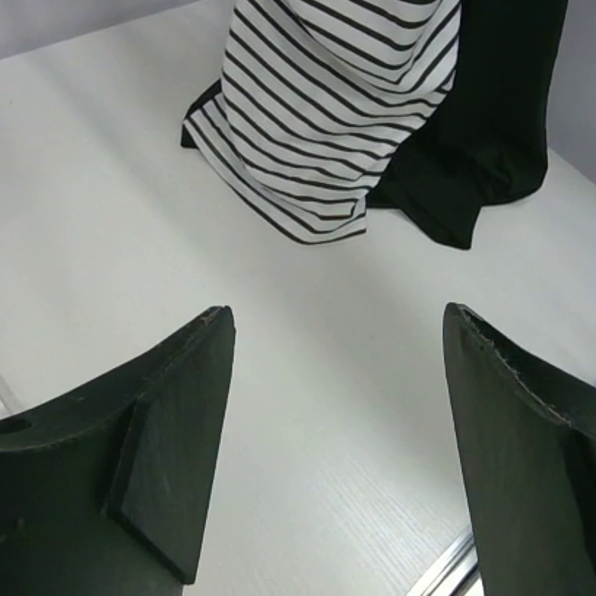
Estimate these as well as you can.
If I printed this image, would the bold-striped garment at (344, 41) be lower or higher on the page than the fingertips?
higher

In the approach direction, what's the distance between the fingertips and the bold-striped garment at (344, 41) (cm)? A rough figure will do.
33 centimetres

